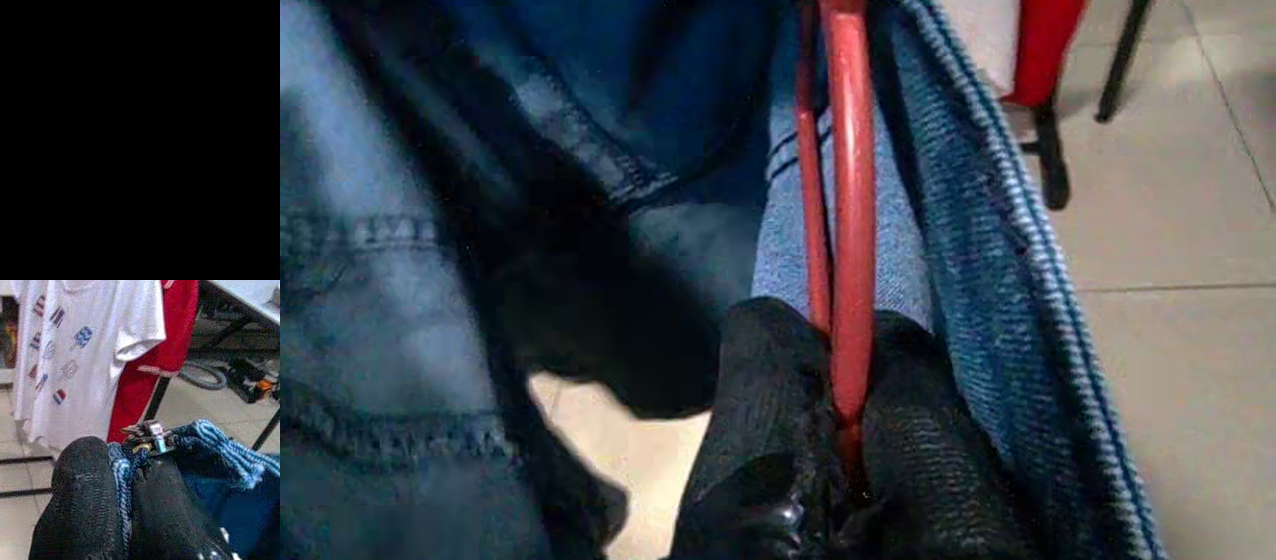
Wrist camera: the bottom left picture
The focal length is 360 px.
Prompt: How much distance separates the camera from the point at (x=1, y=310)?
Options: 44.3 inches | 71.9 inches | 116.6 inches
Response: 44.3 inches

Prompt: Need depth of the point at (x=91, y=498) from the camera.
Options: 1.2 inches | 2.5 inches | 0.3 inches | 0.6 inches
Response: 2.5 inches

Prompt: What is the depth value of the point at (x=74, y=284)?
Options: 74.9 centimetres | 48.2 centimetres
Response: 74.9 centimetres

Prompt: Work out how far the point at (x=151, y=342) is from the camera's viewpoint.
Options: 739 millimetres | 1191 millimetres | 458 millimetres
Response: 739 millimetres

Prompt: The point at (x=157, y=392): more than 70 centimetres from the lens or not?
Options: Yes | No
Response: Yes

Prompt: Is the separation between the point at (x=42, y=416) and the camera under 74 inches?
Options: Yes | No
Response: Yes

